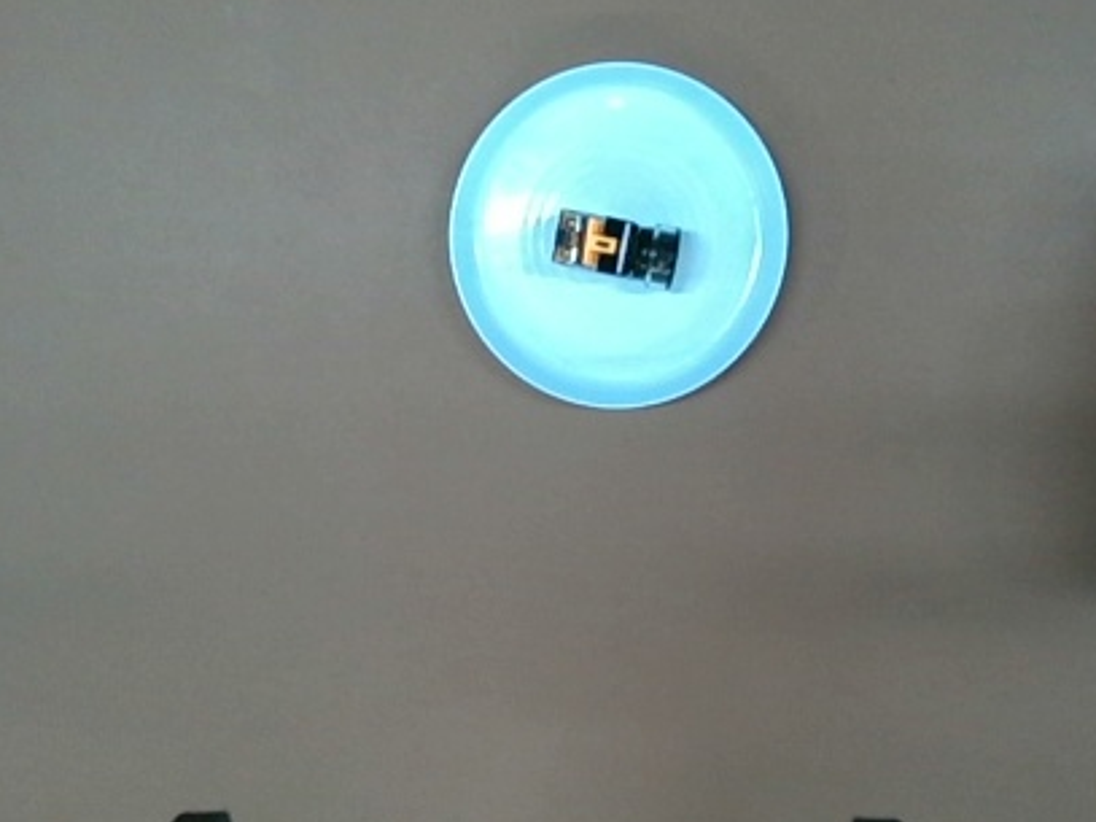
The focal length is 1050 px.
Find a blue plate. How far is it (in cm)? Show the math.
Position in the image: (636, 144)
Opposite edges: (498, 355), (740, 113)
Span in pixels = sqrt((740 - 498)^2 + (355 - 113)^2) = 342 px
Real span ≈ 18.5 cm
Depth = focal length * real span / span in pixels = 1050 * 18.5 / 342 = 56.8 cm
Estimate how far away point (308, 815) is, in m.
0.66
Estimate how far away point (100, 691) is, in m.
0.66
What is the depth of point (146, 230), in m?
0.60
